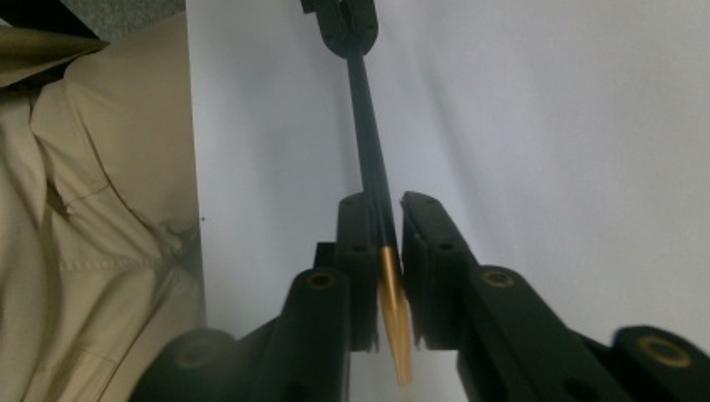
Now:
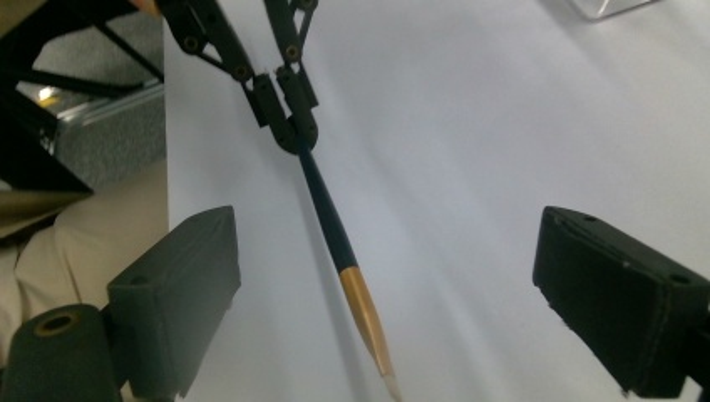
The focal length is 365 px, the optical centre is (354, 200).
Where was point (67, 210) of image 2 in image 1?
[76, 62]
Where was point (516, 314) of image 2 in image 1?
[569, 257]
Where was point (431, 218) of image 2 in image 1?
[496, 137]
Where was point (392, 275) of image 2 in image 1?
[441, 195]
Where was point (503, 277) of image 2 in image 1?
[564, 216]
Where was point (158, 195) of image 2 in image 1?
[176, 58]
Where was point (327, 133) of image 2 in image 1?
[385, 10]
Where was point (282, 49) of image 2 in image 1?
moved
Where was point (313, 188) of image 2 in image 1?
moved
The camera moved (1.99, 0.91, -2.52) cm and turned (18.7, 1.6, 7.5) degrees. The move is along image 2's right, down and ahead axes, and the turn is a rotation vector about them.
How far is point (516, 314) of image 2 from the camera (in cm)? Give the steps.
Match in image 1: (569, 257)
Lens distortion: small
Corrected for the turn = (569, 257) rotated by (-18.7, -1.6, -7.5) degrees = (590, 356)
Shift in x = 590 - 516 = 74 px
Pixels from centre = 590 - 354 = 236 px
Depth = (focal length * move right - pixels from centre * move ahead) / shift = (365 * 1.99 - 236 * (-2.52)) / 74 = (726.35 - (-594.72)) / 74 = 1321.07 / 74 = 17.9 cm
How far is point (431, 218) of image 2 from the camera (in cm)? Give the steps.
Match in image 1: (496, 137)
Lens distortion: small
Corrected for the turn = (496, 137) rotated by (-18.7, -1.6, -7.5) degrees = (481, 240)
Shift in x = 481 - 431 = 50 px
Pixels from centre = 481 - 354 = 127 px
Depth = (focal length * move right - pixels from centre * move ahead) / shift = (365 * 1.99 - 127 * (-2.52)) / 50 = (726.35 - (-320.04)) / 50 = 1046.39 / 50 = 20.9 cm
